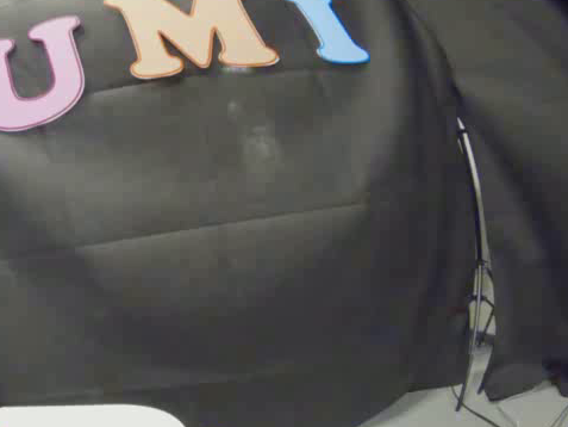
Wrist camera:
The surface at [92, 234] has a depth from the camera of 28.0 inches.
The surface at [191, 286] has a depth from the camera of 29.6 inches.
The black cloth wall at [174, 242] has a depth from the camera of 29.6 inches.
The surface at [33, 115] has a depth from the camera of 27.5 inches.
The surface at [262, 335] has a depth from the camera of 31.1 inches.
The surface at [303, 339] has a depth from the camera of 32.2 inches.
